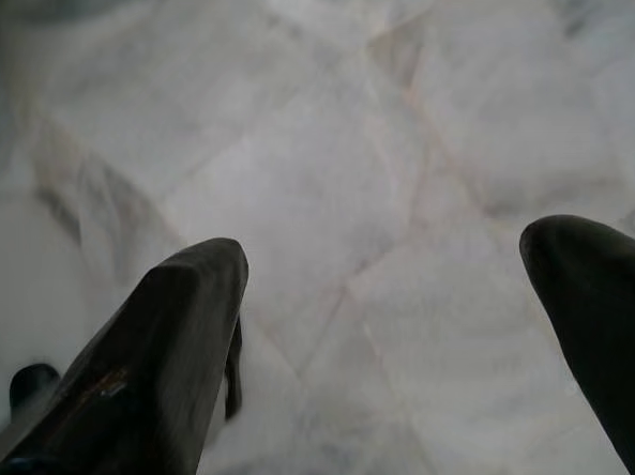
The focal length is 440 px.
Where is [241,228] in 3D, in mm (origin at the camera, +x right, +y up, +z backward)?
(-113, 14, -650)

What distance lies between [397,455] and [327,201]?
0.399 metres

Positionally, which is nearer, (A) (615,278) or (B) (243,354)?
(A) (615,278)

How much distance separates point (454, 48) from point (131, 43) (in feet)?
1.692

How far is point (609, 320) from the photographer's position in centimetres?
7.3

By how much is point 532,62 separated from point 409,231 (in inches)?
15.82

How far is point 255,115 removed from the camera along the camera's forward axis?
65.8 cm

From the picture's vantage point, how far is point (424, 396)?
0.671m

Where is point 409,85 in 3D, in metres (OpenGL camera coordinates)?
(0.147, 0.243, -0.689)

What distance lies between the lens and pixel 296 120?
0.664m

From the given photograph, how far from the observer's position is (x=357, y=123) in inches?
26.52

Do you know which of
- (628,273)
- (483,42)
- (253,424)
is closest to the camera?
(628,273)

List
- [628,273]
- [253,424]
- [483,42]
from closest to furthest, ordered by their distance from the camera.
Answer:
[628,273]
[253,424]
[483,42]

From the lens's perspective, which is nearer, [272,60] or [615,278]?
[615,278]

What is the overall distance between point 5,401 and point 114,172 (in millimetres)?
352

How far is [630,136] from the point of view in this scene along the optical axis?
31.96 inches

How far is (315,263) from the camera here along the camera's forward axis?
65.9cm

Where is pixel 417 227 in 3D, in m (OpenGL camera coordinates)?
(0.155, 0.016, -0.678)

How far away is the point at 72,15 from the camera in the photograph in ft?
2.317

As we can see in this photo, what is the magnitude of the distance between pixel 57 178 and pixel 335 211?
1.343 ft

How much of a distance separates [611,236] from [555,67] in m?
0.865

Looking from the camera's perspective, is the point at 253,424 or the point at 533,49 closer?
the point at 253,424

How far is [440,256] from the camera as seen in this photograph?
0.680 m
